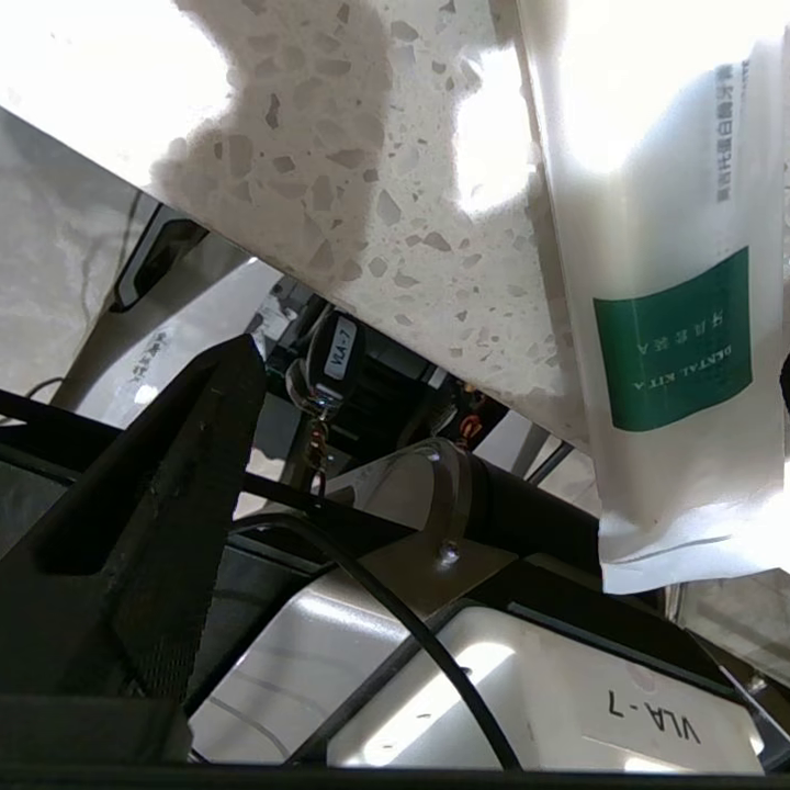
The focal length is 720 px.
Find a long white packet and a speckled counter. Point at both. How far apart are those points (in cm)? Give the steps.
Long white packet: pixel (675, 330), depth ≈ 11.6 cm
Speckled counter: pixel (379, 218), depth ≈ 11.3 cm
Difference across the image ≈ 5.1 cm
Depth difference = 11.6 - 11.3 = 0.3 cm
Straight-line distance = √(difference across the image² + depth difference²) = √(5.1² + 0.3²) = 5.1 cm
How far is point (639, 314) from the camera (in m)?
0.113
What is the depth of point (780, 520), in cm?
16.5
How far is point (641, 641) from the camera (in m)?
0.361
